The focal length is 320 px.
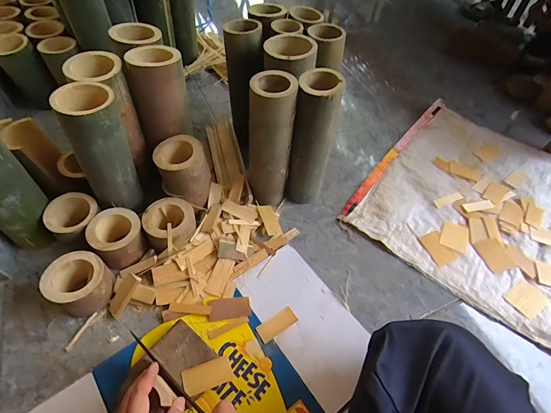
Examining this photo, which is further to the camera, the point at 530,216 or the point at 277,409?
the point at 530,216

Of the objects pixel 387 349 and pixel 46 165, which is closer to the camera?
pixel 387 349

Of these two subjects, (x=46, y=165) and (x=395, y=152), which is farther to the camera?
(x=395, y=152)

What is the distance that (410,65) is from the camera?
116.5 cm

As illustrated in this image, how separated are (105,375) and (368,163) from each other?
2.338 feet

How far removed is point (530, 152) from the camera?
35.10 inches

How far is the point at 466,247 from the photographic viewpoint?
67.6 cm

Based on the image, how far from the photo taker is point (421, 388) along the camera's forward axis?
0.370 metres

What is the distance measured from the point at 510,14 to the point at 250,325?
169.8 cm

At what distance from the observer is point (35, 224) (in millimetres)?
582

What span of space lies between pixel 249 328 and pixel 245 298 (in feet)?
0.176

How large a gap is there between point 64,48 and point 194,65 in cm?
33.8

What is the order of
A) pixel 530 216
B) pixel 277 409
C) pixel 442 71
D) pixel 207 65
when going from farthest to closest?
pixel 442 71
pixel 207 65
pixel 530 216
pixel 277 409

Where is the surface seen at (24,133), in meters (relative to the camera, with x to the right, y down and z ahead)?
(-0.478, -0.139, 0.602)

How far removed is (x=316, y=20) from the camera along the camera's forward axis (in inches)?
27.03

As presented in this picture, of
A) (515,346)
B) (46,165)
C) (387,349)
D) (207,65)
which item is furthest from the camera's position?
(207,65)

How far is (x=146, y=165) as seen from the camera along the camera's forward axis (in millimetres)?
660

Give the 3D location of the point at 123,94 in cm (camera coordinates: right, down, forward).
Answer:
(-26.5, -19.5, 55.1)

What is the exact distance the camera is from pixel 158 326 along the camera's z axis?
53.3 centimetres

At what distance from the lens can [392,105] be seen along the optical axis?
98.5 centimetres

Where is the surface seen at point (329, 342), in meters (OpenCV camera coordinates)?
(0.092, 0.233, 0.540)

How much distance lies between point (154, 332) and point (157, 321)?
31mm

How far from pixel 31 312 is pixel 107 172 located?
27.7 cm
